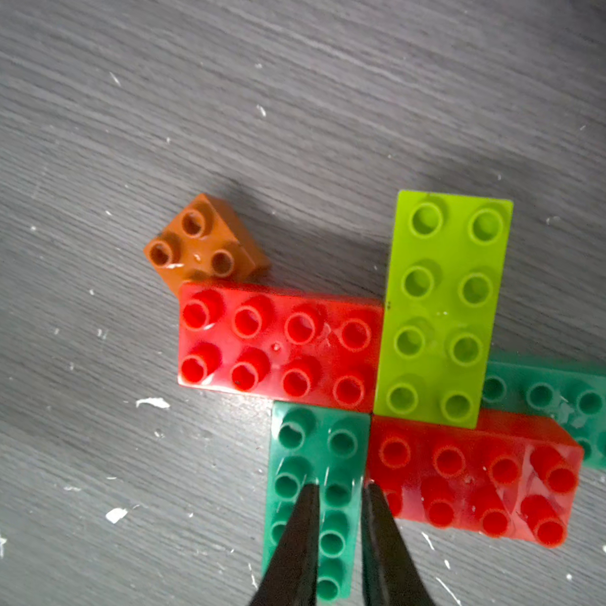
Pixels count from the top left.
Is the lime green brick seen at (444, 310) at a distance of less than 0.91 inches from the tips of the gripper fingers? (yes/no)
No.

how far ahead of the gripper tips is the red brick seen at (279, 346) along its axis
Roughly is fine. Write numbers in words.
One inch.

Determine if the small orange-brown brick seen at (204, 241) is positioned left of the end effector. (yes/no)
Yes.

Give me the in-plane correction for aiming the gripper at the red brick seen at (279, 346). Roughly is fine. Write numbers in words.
One inch left, one inch up.

